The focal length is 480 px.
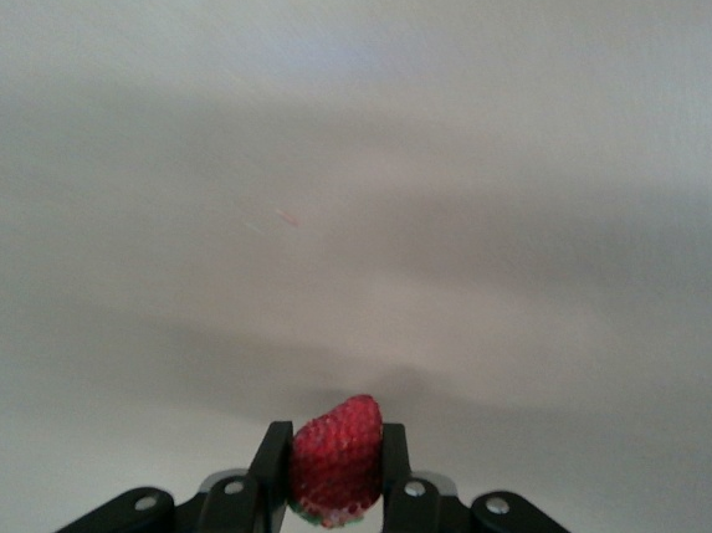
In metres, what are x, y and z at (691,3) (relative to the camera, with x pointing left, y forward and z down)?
(-0.093, 0.130, -0.073)

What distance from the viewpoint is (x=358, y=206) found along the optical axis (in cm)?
16.2

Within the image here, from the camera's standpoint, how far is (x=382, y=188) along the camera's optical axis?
0.520 feet

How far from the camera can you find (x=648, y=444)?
0.568ft

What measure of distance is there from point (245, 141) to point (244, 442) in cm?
12.1

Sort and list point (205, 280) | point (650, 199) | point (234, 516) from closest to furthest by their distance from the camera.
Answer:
point (234, 516), point (650, 199), point (205, 280)

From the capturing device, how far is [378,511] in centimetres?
19.9

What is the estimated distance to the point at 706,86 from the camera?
0.445 ft

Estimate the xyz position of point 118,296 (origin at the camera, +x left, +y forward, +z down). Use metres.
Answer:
(0.091, 0.185, 0.011)

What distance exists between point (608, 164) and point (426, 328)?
3.13 inches

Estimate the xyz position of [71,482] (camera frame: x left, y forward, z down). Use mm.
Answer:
(129, 219, 98)

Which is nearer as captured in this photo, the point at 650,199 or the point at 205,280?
the point at 650,199

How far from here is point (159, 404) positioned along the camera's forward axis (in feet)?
0.653

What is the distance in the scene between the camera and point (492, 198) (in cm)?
15.5

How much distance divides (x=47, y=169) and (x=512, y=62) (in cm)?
16.1

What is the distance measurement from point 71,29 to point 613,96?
0.169 meters

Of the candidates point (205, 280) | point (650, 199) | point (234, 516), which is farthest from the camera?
point (205, 280)

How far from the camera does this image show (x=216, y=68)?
154 millimetres

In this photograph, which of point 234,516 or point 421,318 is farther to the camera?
point 421,318

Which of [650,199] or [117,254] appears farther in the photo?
[117,254]

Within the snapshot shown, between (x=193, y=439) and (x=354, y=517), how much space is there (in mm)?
98

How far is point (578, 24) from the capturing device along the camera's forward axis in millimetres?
136

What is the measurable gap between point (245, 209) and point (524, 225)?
0.094m
